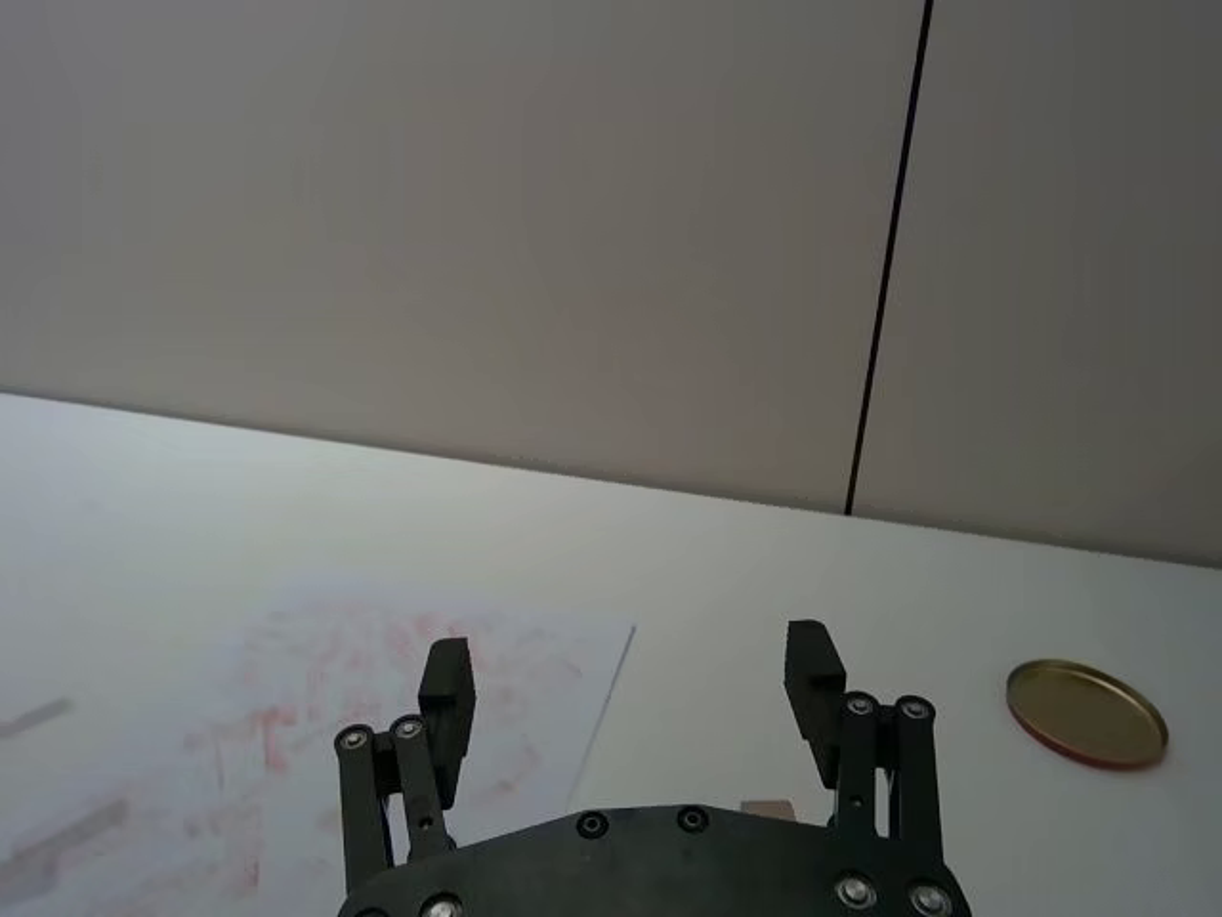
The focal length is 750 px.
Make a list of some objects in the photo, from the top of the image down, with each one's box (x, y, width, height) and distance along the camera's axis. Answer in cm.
white paper sheet: [0, 583, 632, 334], 31.0 cm
gold metal jar lid: [1006, 659, 163, 111], 35.5 cm

